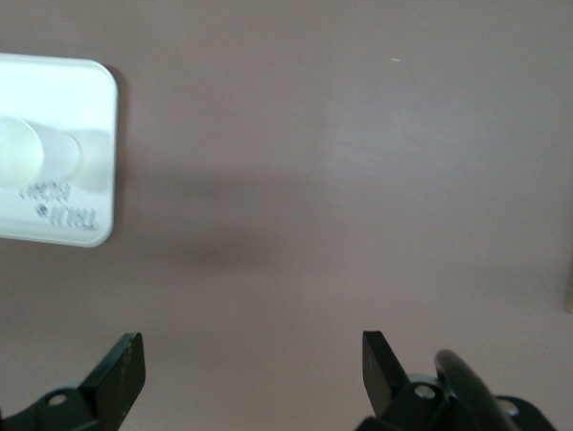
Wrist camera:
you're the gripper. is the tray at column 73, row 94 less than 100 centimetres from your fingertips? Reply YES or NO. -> YES
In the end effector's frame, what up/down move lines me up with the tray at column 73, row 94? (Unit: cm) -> Go 15.5 centimetres up.
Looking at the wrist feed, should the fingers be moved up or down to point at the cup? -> That's a move up.
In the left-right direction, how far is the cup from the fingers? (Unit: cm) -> Something like 26.7 centimetres left.
